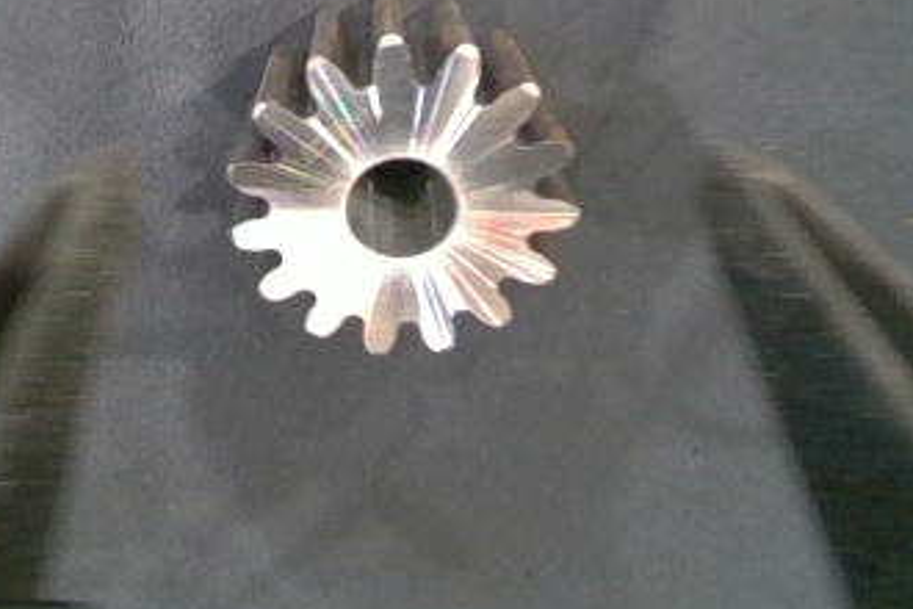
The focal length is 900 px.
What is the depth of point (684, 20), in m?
0.14
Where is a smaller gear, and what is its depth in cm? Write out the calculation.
Location: (388, 208)
Opposite edges: (313, 23), (465, 312)
Apparent size = sqrt((465 - 313)**2 + (312 - 23)**2) = 327 px
Real size ~ 5.0 cm
Distance = focal length * real size / apparent size = 900 * 5.0 / 327 = 13.8 cm
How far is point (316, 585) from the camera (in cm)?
19.8
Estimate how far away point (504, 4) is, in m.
0.14
